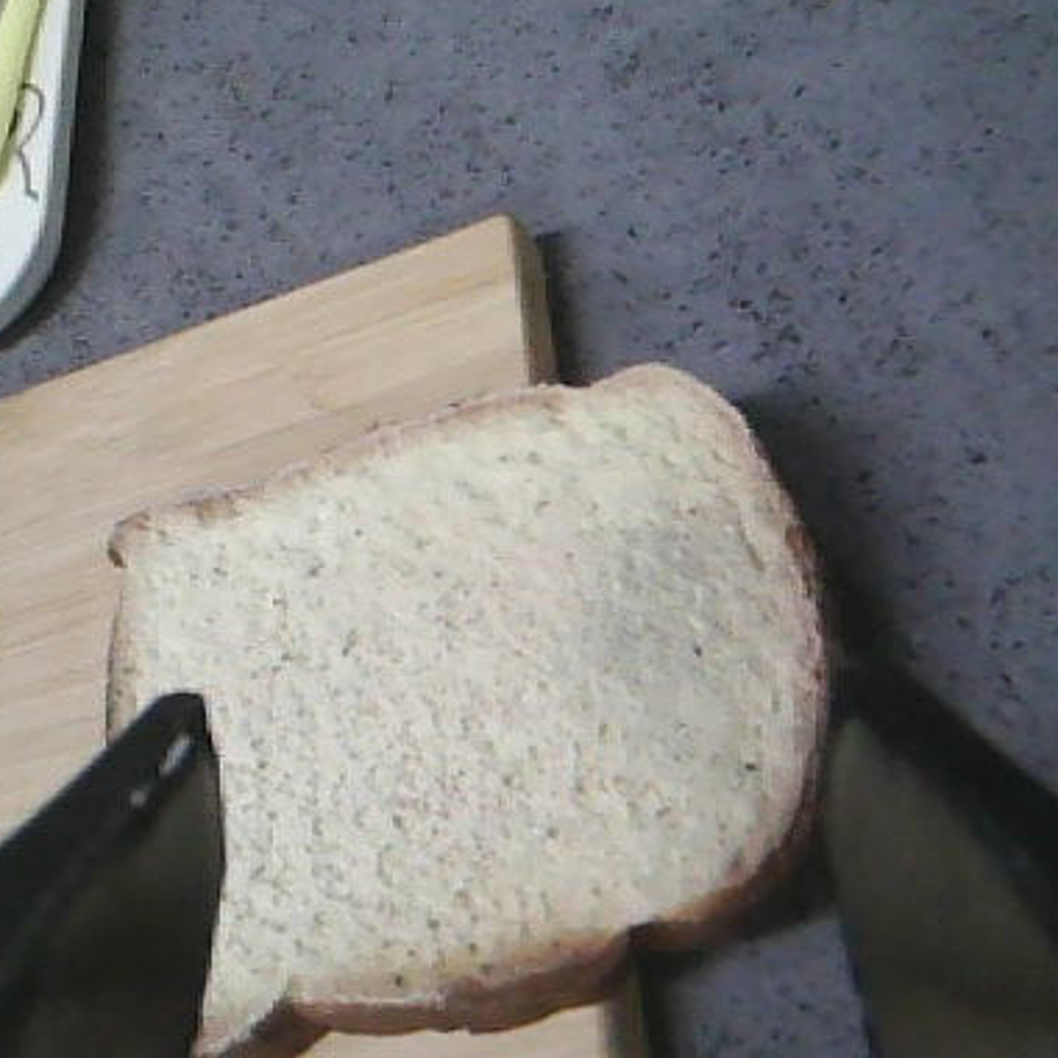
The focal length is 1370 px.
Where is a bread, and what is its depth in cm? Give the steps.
Location: (499, 650)
Endpoints: (406, 428), (551, 1008)
Size in pixels = sqrt((551 - 406)**2 + (1008 - 428)**2) = 598 px
Physical size ~ 10.7 cm
Distance = focal length * physical size / size in pixels = 1370 * 10.7 / 598 = 24.5 cm
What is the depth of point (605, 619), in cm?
23.0
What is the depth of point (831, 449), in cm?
26.5
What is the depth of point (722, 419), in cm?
23.9
